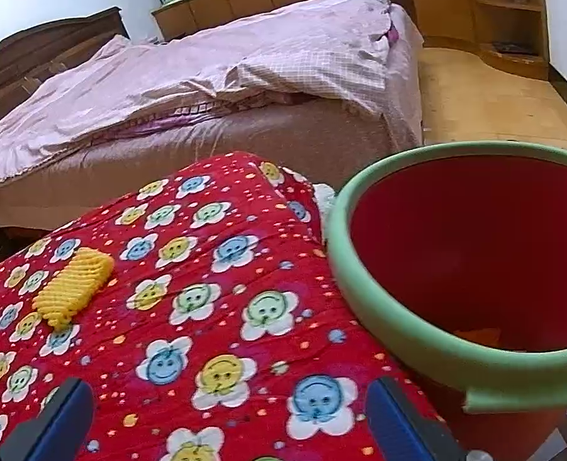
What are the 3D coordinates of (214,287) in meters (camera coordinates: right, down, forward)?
(-0.048, 0.040, 0.269)

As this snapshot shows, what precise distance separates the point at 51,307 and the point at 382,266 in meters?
0.288

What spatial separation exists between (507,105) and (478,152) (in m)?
1.720

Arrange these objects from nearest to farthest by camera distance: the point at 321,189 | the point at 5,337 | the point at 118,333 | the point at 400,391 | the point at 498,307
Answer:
the point at 400,391, the point at 118,333, the point at 5,337, the point at 498,307, the point at 321,189

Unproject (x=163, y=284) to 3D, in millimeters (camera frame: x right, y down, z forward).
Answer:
(-92, 41, 287)

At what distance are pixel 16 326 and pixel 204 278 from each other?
0.201 meters

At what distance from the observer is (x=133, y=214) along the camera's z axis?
1.305ft

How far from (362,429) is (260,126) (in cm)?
76.4

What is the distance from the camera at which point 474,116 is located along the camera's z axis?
160.7 cm

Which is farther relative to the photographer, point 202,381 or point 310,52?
point 310,52

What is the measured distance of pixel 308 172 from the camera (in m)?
0.862

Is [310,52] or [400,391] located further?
[310,52]

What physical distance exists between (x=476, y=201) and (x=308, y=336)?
0.751 feet

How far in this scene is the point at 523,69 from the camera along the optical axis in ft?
6.154

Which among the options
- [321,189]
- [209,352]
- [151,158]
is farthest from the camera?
[151,158]

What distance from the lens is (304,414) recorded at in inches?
7.02

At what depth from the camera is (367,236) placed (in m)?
0.295

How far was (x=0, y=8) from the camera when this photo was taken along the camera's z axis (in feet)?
5.715

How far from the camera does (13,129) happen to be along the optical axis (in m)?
1.610

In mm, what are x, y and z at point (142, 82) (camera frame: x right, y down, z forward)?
(-534, -600, 1385)

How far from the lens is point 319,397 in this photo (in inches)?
7.29

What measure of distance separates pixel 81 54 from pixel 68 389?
9.659ft

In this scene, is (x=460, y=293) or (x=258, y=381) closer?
(x=258, y=381)
